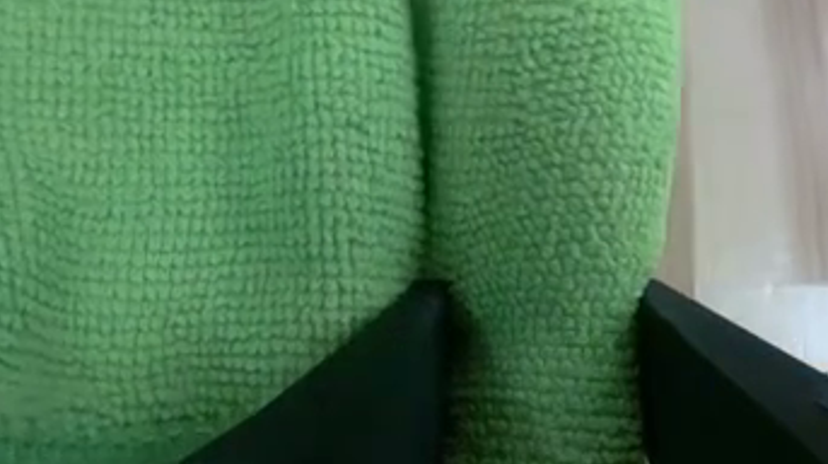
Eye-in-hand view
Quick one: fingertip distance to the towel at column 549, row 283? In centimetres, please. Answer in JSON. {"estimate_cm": 1.2}
